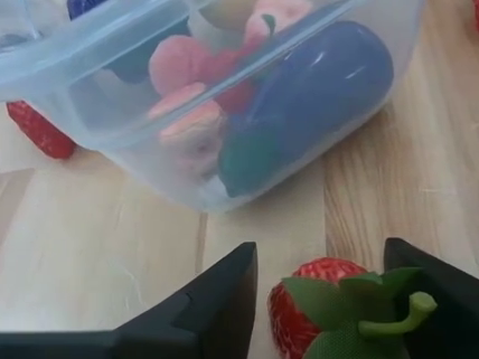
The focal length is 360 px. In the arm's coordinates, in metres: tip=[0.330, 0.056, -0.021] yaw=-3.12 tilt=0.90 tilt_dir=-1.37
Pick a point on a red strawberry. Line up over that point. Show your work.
Red strawberry: at (327, 318)
Where the gripper would land: (325, 260)
Gap right in the picture: about 0.003 m
Gap up in the picture: about -0.022 m
Picture right, in the arm's axes = (cos(yaw), sin(yaw)) = (cos(-3.12), sin(-3.12)) = (-1.000, -0.022)
Picture up, in the arm's axes = (-sin(yaw), cos(yaw)) = (0.022, -1.000)
Move = gap right * picture right + gap up * picture up = 0.003 * (-1.000, -0.022) + (-0.022) * (0.022, -1.000) = (-0.003, 0.022) m
New position = tip + move = (0.330, 0.056) + (-0.003, 0.022) = (0.327, 0.078) m
Distance to move = sqrt((-0.003)^2 + 0.022^2) = 0.022 m
Lined up to begin with (within 0.02 m)? 0.022 >= 0.02, so no
